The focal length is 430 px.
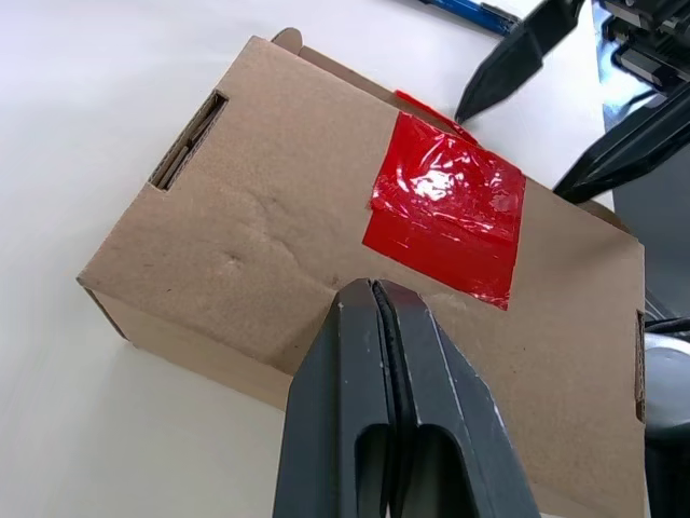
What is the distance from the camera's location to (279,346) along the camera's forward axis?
92 millimetres

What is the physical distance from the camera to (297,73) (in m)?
0.122

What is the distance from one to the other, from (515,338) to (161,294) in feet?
0.291

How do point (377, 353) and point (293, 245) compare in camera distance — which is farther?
point (293, 245)

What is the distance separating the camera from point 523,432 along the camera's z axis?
0.101 m

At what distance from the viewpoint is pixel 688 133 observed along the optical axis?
0.141 meters

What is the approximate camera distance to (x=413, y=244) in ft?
0.364

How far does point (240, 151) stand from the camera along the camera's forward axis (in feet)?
0.359

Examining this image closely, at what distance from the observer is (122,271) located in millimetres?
88

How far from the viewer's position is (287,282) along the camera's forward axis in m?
0.098

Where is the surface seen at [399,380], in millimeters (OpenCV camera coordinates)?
(8, 18, 63)

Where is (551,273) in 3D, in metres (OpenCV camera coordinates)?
(0.060, 0.004, 0.123)

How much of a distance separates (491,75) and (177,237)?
18.1 centimetres

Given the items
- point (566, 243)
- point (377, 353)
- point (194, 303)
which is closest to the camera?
point (377, 353)

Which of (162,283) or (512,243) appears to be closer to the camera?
(162,283)

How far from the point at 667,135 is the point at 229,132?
0.472ft

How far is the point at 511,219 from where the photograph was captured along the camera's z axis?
0.412 ft

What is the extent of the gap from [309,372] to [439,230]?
6.4 cm

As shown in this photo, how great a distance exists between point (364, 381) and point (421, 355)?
0.010 meters

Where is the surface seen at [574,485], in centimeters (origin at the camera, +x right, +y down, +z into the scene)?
(5.4, 5.3, 9.9)

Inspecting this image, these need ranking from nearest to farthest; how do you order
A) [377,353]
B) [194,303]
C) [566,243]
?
[377,353], [194,303], [566,243]

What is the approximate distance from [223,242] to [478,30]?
28.7 centimetres
